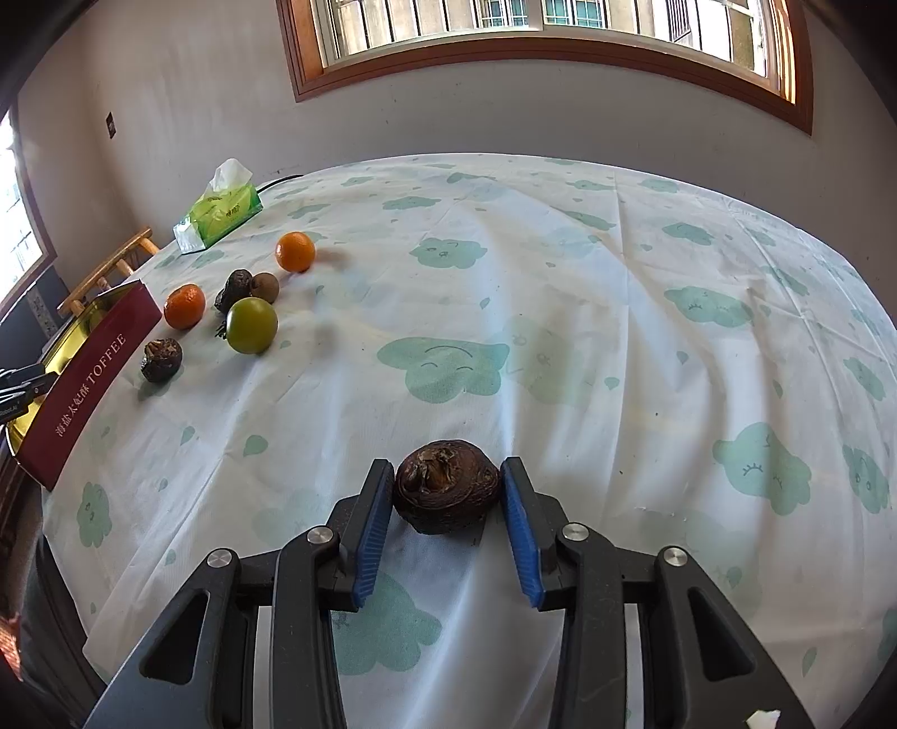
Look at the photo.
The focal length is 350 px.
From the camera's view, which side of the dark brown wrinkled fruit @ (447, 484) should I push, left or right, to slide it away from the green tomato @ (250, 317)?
Left.

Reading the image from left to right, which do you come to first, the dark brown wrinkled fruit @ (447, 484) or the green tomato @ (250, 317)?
The green tomato.

